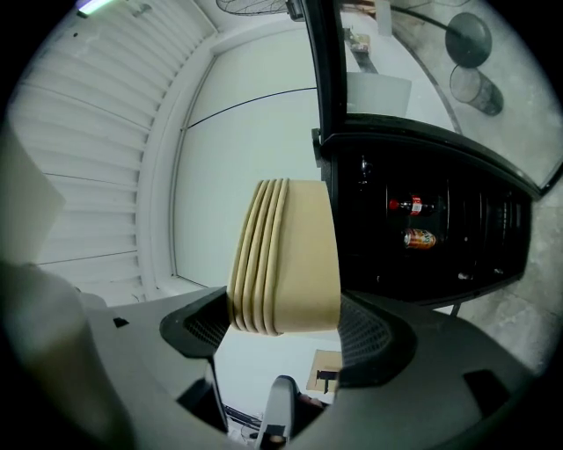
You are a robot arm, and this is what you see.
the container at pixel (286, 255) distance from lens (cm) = 8
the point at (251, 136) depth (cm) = 96
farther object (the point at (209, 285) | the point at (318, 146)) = point at (209, 285)
